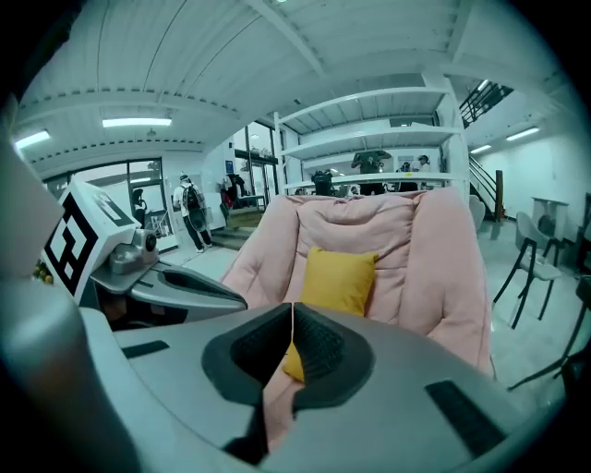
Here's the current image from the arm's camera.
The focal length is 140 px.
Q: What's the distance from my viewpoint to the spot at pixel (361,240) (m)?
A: 0.366 m, roughly.
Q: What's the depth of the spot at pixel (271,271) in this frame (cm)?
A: It's about 44.1 cm away.
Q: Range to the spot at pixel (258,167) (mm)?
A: The spot at pixel (258,167) sits about 4969 mm away.
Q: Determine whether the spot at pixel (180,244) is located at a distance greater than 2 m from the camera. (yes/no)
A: yes
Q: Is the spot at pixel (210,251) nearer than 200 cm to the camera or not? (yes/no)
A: no
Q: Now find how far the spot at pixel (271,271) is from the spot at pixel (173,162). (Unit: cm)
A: About 453.5 cm apart.
